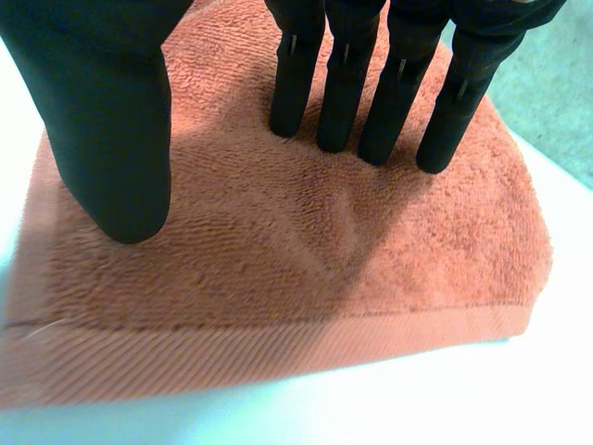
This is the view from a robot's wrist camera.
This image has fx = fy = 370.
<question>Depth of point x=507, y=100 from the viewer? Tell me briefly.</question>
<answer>About 584 mm.</answer>
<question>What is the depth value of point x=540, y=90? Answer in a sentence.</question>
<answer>Point x=540, y=90 sits about 557 mm away.</answer>
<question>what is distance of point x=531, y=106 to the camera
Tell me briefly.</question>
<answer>571 mm from the camera.</answer>
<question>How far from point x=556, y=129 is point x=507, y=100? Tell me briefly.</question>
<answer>About 86 mm.</answer>
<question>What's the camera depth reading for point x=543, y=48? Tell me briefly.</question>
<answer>Somewhere near 537 mm.</answer>
